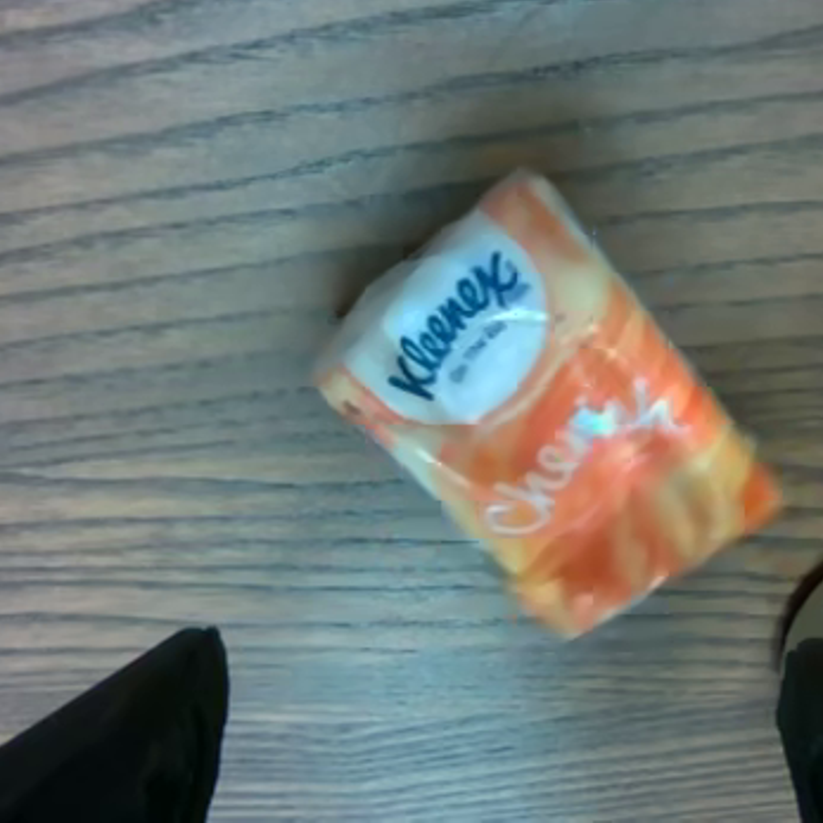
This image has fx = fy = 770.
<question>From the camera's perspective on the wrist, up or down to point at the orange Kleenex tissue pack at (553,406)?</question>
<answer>I'd say up.</answer>
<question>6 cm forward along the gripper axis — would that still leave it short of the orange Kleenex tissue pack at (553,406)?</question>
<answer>Nope.</answer>
